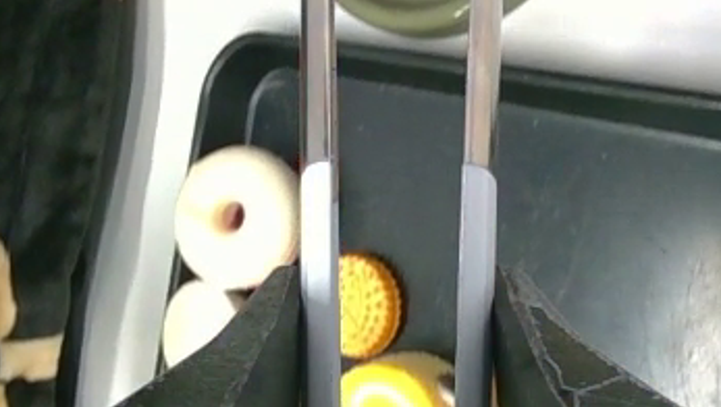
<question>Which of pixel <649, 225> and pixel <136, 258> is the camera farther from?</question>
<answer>Pixel <136, 258></answer>
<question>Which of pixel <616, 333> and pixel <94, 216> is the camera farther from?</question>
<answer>Pixel <94, 216></answer>
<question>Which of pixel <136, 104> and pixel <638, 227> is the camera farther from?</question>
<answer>Pixel <136, 104></answer>
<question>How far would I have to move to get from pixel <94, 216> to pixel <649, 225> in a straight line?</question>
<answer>13.9 inches</answer>
